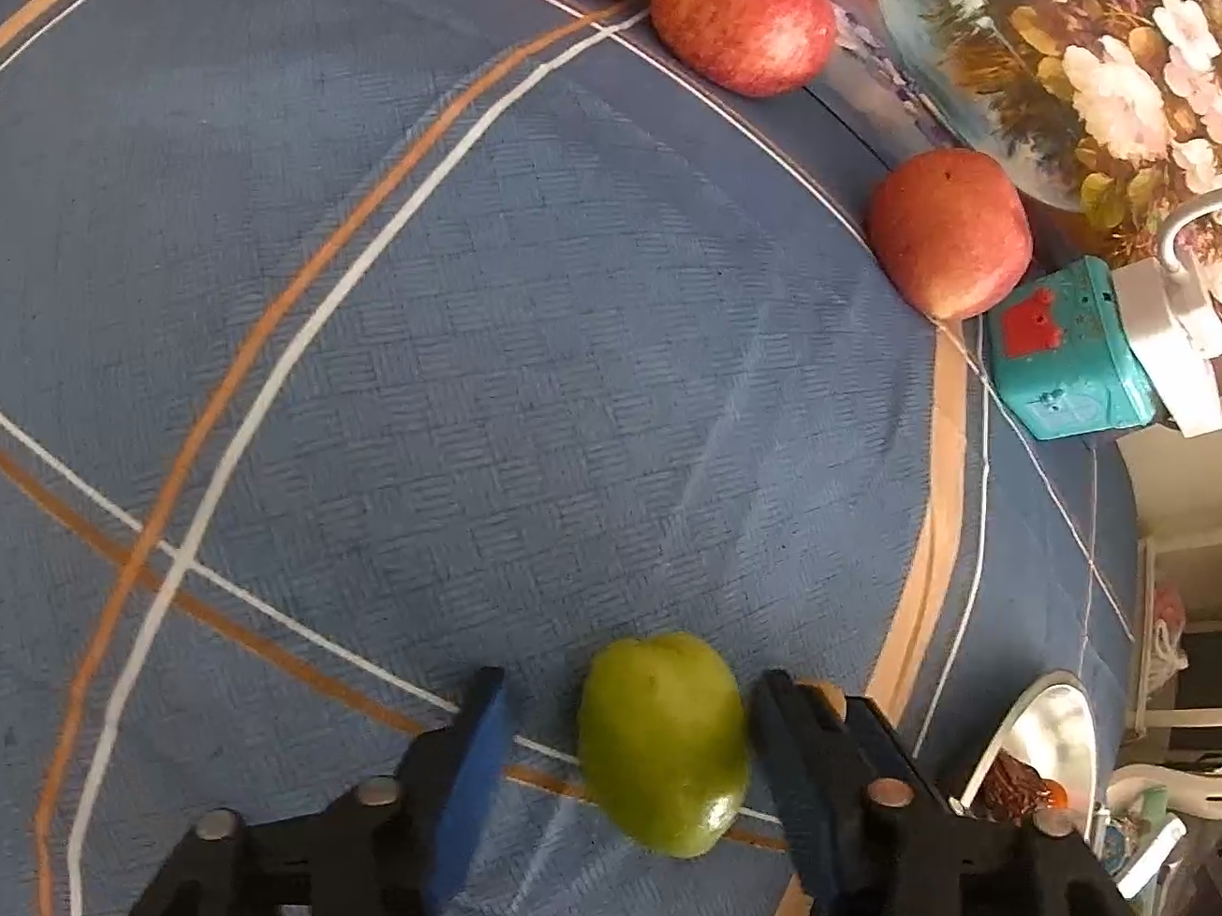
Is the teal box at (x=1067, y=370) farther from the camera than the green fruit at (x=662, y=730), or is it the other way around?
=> The teal box is farther.
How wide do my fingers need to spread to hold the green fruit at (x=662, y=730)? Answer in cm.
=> roughly 3.5 cm
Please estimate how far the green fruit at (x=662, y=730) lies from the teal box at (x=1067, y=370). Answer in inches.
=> 10.6 in
